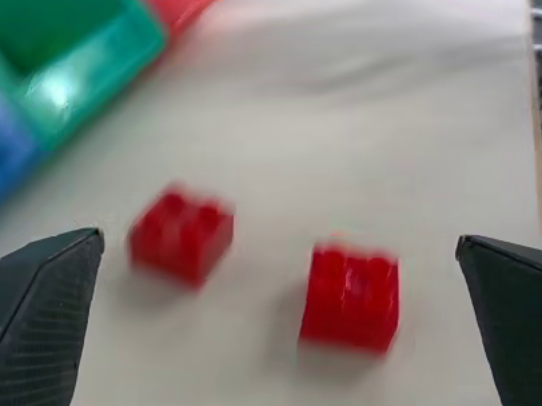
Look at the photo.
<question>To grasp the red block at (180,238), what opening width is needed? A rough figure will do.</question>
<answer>Best guess: 0.04m.</answer>
